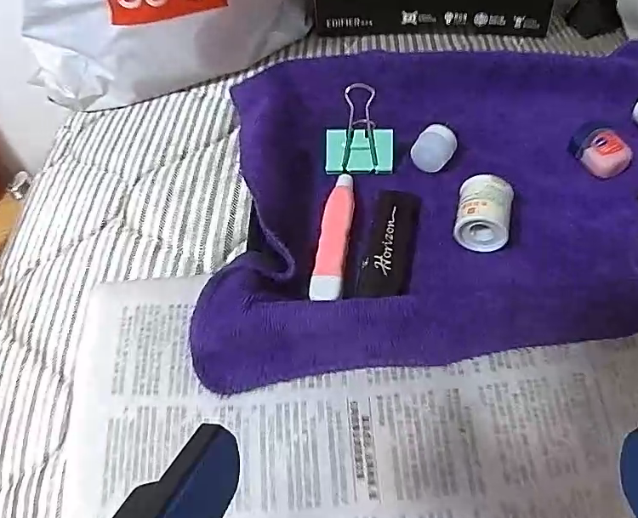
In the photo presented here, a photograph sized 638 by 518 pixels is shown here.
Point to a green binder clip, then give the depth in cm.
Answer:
[359,147], 31.6 cm

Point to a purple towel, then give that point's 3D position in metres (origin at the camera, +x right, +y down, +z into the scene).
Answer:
[523,310], at (0.091, 0.023, 0.220)

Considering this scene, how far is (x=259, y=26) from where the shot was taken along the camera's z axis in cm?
38.9

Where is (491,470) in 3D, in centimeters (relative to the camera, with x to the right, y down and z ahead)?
(7.3, 9.4, 20.8)

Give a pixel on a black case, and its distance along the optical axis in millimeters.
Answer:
(390, 244), 271 millimeters

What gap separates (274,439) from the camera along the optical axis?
232 millimetres

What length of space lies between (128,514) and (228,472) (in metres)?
0.030

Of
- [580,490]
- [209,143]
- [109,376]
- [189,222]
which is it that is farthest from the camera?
[209,143]

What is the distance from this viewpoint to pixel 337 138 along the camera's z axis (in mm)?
317

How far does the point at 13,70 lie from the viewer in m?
0.554

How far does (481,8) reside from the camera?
0.403 m

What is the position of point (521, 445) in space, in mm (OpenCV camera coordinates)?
(89, 85, 213)

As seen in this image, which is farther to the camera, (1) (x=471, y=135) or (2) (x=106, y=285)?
(1) (x=471, y=135)

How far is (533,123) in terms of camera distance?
1.102ft

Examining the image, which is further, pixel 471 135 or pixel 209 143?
pixel 209 143

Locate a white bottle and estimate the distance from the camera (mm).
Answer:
[484,212], 257 mm

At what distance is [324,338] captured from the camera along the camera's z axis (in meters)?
0.232

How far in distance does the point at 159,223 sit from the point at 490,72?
0.814 feet

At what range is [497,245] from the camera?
268mm

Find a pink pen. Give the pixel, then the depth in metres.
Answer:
[332,241], 0.277 metres

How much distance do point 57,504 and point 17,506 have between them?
29mm

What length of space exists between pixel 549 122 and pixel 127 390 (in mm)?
319
